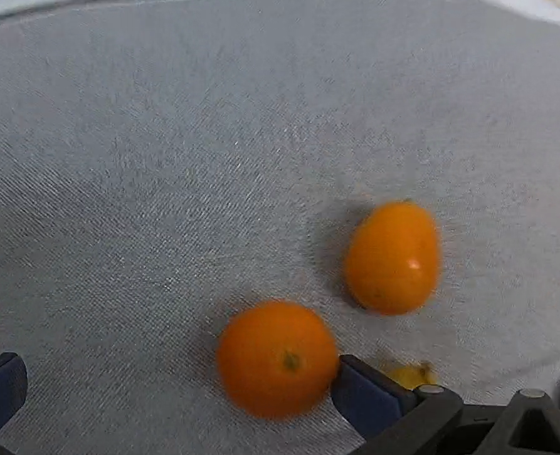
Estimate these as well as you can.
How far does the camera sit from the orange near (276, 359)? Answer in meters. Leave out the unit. 0.131
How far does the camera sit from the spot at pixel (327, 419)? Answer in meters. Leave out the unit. 0.150
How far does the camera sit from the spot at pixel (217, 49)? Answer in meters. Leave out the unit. 0.192
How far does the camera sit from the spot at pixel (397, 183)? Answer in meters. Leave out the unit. 0.186
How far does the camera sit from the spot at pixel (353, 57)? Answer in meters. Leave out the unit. 0.205
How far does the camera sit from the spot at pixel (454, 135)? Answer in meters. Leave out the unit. 0.201
